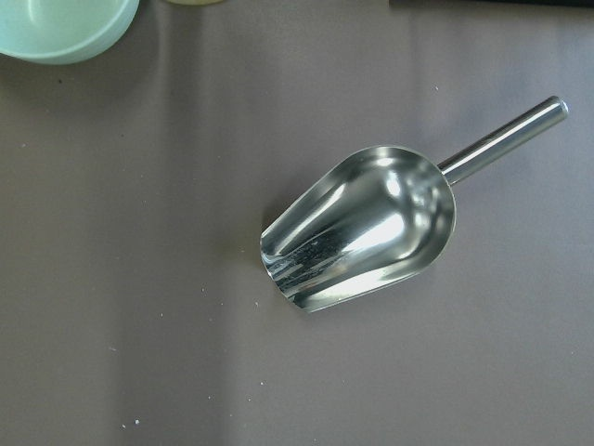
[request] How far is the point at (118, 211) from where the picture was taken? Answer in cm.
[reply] 33.9
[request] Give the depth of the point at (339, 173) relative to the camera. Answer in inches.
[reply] 12.2
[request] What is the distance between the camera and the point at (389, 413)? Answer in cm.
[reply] 34.3
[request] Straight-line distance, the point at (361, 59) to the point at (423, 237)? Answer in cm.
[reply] 15.1
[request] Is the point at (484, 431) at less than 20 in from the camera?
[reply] Yes
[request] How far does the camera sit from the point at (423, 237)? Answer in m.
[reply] 0.315
